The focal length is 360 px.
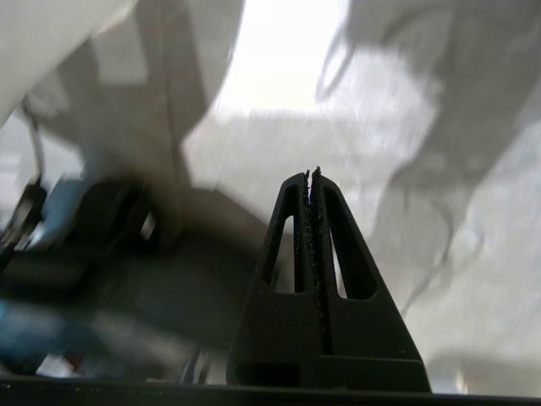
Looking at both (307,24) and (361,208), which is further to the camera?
(361,208)

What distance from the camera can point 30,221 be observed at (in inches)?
17.25

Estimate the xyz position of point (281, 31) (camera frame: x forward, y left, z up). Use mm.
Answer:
(382, -11, 182)

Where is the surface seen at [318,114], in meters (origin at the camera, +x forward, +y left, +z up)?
(0.440, -0.057, 0.107)

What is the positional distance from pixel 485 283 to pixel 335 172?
0.972 feet

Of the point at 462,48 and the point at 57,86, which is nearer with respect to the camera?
the point at 462,48

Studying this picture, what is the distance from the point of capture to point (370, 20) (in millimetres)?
354

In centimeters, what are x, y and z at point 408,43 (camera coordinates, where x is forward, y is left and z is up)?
(36.1, -13.9, 16.1)

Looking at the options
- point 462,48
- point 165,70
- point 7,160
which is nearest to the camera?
point 462,48

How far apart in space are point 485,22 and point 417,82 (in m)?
0.078

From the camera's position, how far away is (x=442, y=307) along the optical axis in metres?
0.589

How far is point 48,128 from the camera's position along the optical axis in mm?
549

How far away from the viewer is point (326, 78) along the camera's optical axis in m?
0.406

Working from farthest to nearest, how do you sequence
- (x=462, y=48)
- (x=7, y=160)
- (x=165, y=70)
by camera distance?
(x=7, y=160) > (x=165, y=70) > (x=462, y=48)

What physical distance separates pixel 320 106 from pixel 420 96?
0.112m

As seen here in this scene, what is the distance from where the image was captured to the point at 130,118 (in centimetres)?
50.7

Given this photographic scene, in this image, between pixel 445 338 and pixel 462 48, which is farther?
pixel 445 338

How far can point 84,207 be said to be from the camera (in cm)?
46.4

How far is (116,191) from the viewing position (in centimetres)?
48.3

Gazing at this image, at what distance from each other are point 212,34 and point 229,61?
0.114 ft

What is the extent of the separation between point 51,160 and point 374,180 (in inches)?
20.31

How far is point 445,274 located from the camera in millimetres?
545

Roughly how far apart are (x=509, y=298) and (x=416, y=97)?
367 mm
